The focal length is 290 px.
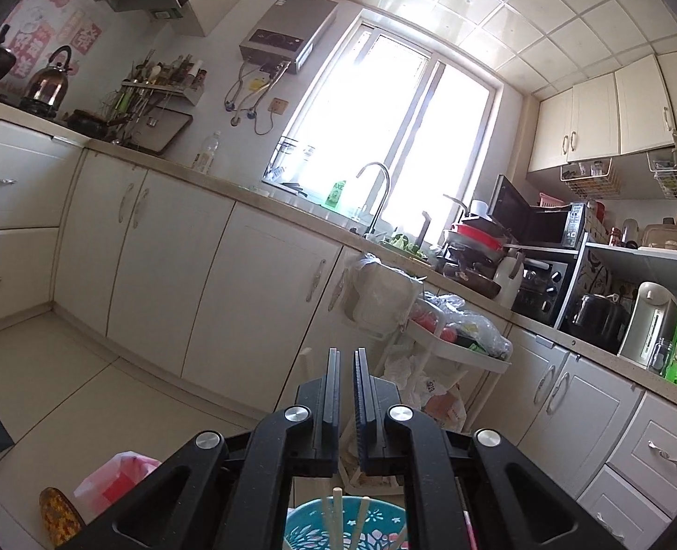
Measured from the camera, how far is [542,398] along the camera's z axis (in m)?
0.698

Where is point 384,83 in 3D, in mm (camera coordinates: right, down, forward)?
(275, -1185, 1464)

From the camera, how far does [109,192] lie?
770 mm

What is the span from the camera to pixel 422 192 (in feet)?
5.077

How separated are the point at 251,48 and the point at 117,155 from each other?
2.875ft

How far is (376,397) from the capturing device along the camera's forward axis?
8.9 cm

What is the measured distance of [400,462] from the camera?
2.49 inches

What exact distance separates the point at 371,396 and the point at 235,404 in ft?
3.380

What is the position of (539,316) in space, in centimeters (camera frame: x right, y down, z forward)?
(86.8, 17.3, 100.8)

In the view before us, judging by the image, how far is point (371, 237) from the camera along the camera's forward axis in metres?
1.277

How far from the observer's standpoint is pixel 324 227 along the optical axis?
88.6 centimetres

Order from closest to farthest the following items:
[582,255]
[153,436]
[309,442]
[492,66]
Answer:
[309,442] → [153,436] → [582,255] → [492,66]

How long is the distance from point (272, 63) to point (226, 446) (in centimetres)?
165.0

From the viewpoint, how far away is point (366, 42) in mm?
1413

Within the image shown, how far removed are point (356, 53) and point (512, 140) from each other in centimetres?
114.6

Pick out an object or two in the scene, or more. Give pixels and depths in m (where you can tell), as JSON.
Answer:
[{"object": "sink tap", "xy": [387, 188], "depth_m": 1.344}, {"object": "holder", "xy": [368, 545]}]

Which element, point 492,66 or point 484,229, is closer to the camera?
point 484,229

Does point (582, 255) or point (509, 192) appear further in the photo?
point (509, 192)
